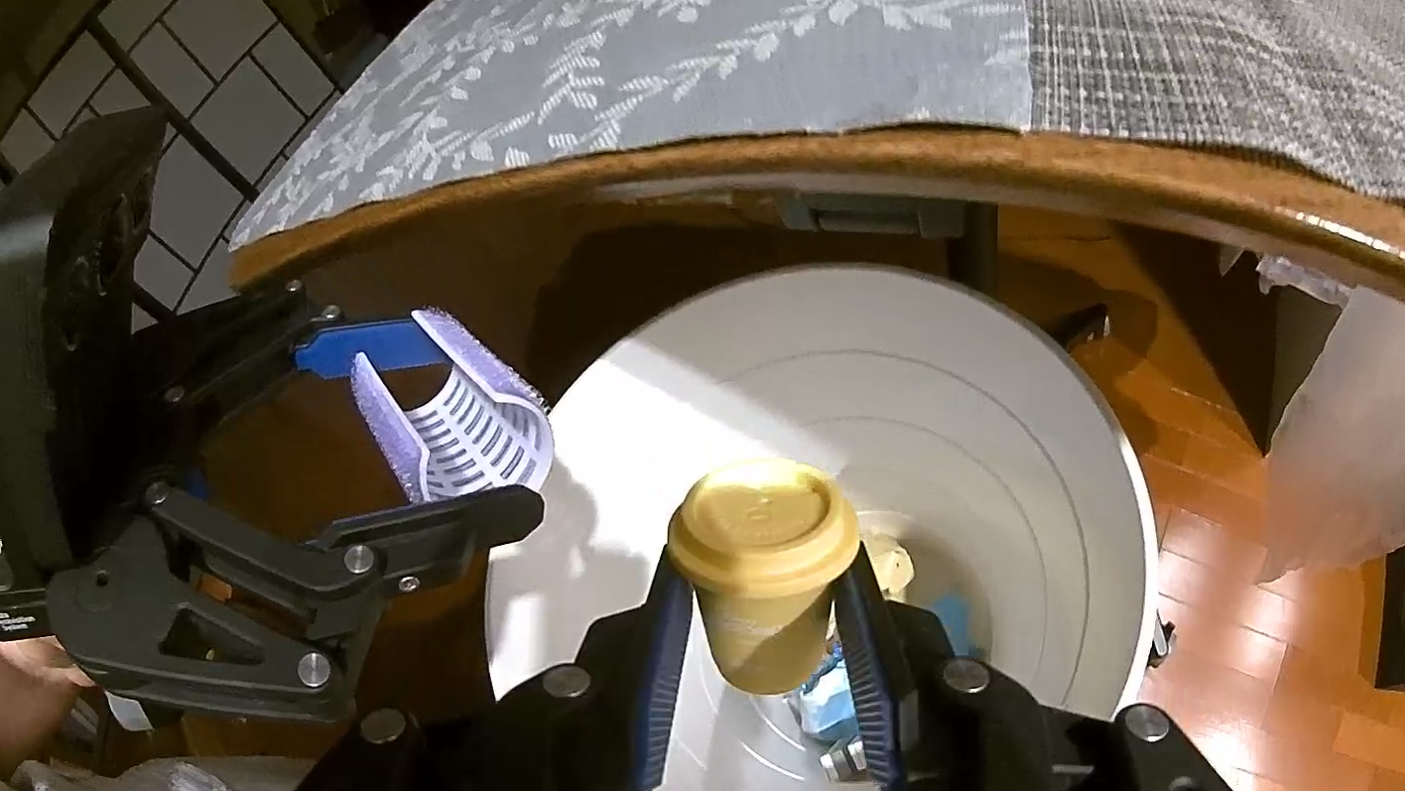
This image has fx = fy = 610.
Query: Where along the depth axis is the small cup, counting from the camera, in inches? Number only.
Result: 4.0
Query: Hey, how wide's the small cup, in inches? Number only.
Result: 1.2
